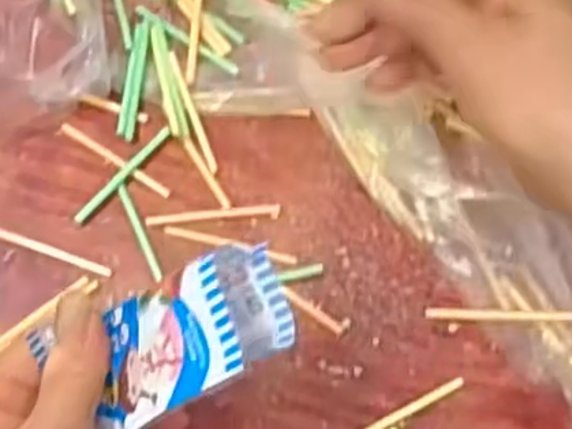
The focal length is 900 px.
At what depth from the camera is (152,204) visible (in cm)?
40.7

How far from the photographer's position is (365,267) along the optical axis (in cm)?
40.4

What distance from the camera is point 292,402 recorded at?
38.1cm

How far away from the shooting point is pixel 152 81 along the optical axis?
425 mm

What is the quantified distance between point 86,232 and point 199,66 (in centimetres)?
9.6

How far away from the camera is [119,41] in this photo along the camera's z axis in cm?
42.7

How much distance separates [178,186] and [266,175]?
4.2 cm

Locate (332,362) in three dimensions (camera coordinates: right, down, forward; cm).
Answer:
(2.0, 6.4, 38.8)

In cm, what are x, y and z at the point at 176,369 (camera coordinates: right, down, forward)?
(-3.3, 4.6, 26.6)

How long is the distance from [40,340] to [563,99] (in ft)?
0.629

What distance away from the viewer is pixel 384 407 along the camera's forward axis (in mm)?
383

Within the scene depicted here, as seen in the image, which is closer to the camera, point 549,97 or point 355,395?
point 549,97

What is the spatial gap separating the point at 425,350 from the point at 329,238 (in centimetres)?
6.5

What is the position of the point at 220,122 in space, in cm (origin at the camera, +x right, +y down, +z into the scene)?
(-3.1, -4.4, 42.2)

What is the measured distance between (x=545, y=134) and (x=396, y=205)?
0.393ft

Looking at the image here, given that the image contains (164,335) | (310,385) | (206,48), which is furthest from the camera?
(206,48)

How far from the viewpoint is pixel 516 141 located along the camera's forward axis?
30.1cm

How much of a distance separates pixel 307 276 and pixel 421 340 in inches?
2.24

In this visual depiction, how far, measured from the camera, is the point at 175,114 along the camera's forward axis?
417 mm

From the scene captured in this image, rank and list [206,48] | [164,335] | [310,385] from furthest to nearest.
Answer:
[206,48] > [310,385] > [164,335]

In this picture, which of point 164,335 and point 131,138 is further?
point 131,138

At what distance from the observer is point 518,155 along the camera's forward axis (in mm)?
303

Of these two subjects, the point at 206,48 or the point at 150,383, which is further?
the point at 206,48
